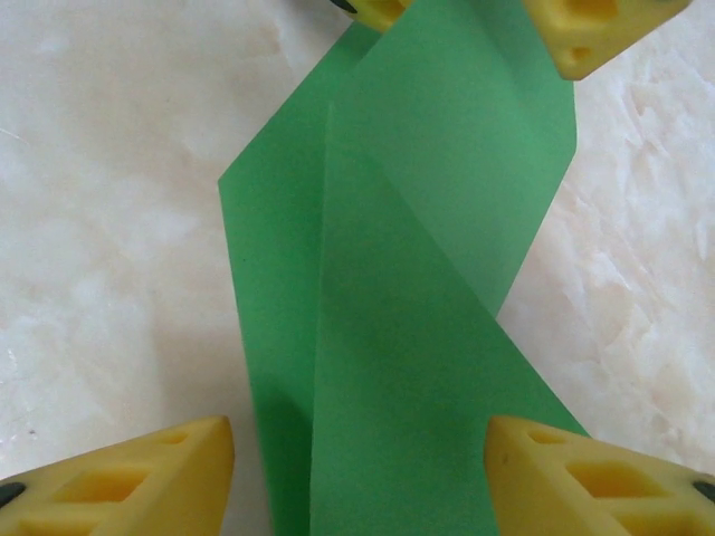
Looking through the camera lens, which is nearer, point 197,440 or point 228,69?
point 197,440

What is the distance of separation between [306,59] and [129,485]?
125 millimetres

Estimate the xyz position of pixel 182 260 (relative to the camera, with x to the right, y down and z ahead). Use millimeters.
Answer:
(-47, -3, 117)

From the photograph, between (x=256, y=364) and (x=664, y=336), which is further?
(x=664, y=336)

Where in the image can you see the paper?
(413, 279)

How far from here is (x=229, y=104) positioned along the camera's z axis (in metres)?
0.13

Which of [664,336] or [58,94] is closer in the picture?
[58,94]

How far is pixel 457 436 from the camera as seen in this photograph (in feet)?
0.32

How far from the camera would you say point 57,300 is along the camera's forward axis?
106 mm

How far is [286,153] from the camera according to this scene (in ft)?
0.41

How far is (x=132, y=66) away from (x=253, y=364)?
0.291 feet

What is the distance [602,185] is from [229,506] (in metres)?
0.18

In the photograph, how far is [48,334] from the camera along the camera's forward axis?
10.4cm

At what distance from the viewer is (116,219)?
0.371 feet

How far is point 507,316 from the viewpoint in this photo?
0.499 feet

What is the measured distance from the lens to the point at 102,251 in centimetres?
11.1

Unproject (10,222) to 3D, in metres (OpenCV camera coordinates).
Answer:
(-0.084, -0.012, 0.105)
